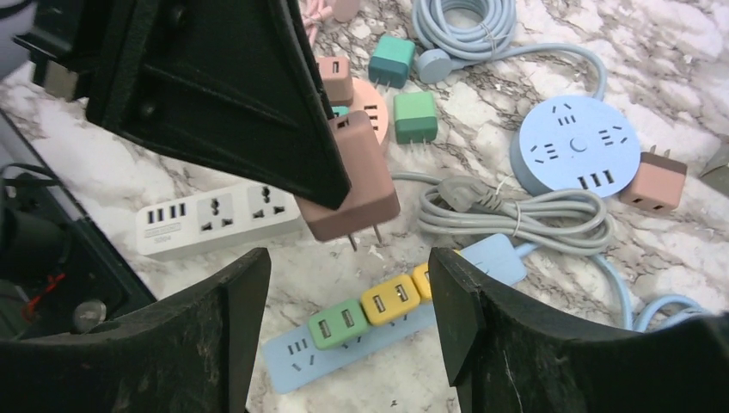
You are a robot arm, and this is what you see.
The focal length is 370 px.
Of pixel (x=577, y=106) and pixel (x=71, y=90), nearest the camera position is pixel (x=71, y=90).
Seen from the camera, pixel (x=598, y=211) lies at a depth of 0.308 meters.
Pixel (x=125, y=159) appears at a camera distance of 0.408 meters.
